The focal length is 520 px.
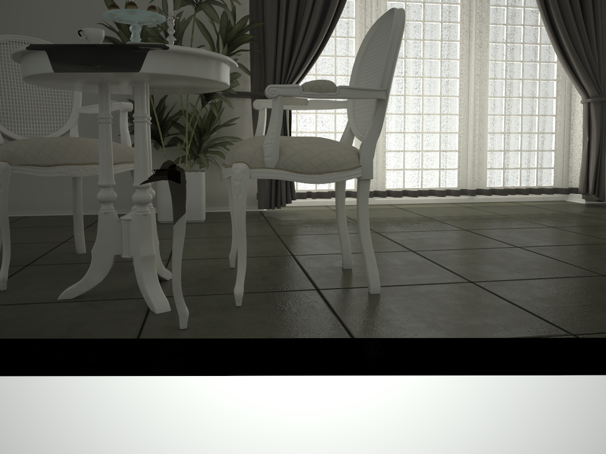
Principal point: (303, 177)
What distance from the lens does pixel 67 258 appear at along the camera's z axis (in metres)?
2.50

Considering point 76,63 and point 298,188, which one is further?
point 298,188

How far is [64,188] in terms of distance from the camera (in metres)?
4.08

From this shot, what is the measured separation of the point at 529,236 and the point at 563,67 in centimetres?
218

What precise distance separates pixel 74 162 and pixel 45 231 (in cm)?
148

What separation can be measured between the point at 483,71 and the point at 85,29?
3.81 meters

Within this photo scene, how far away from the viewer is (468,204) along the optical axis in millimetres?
4753

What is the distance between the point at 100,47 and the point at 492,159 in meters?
3.75

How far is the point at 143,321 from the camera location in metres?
1.58

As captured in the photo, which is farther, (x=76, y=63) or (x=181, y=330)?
(x=76, y=63)

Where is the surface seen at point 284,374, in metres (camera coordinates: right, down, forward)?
(-0.05, 0.54, 1.44)

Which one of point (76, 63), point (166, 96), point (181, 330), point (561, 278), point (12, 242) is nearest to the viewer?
point (181, 330)

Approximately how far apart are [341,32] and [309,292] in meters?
2.91

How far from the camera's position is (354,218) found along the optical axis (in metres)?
3.86

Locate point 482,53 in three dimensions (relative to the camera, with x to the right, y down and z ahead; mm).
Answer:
(1565, -1087, 4568)

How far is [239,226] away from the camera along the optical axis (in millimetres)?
1716

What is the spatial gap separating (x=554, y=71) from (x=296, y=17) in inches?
92.8

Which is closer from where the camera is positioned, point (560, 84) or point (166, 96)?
point (166, 96)

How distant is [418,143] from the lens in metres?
4.43

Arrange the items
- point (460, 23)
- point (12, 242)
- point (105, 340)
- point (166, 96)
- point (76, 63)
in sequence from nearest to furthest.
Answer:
point (105, 340) → point (76, 63) → point (12, 242) → point (166, 96) → point (460, 23)

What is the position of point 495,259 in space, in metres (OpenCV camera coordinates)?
(0.90, 0.38, 2.44)

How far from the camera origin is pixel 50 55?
5.64 ft

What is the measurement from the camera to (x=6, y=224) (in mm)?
1922
